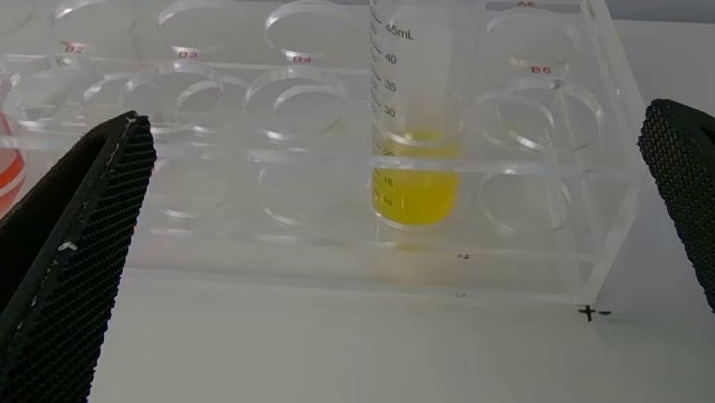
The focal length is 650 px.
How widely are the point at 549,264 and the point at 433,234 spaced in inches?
1.65

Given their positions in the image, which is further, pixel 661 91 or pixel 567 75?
pixel 661 91

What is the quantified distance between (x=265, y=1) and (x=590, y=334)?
15.8 cm

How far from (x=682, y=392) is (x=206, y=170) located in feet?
0.588

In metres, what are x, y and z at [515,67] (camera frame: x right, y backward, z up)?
(0.050, -0.202, 0.042)

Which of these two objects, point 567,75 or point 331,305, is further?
point 331,305

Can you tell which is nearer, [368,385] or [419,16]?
[419,16]

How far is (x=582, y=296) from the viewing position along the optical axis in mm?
220

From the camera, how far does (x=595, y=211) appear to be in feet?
0.782

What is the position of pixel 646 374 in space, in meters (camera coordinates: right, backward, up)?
(0.091, -0.209, -0.054)

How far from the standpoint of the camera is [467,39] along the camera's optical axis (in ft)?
0.526

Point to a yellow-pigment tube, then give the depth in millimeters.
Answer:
(417,116), 173 millimeters

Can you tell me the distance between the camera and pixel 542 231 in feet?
0.775

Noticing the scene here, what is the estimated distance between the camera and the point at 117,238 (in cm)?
10.5

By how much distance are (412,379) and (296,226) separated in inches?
2.67

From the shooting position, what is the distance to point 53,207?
97 mm

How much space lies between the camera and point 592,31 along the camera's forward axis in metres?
0.208

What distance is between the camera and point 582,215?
239 millimetres
